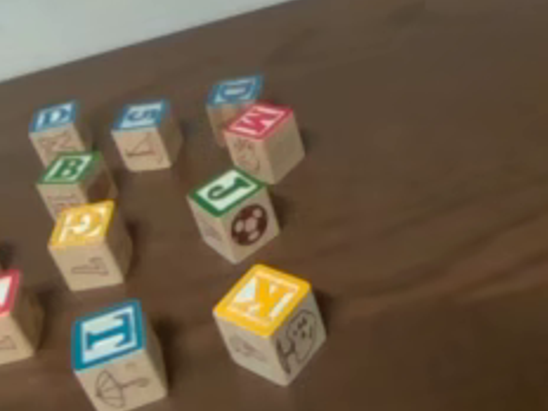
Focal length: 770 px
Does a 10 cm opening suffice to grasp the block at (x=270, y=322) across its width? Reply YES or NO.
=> YES
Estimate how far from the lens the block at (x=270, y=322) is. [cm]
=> 29.2 cm
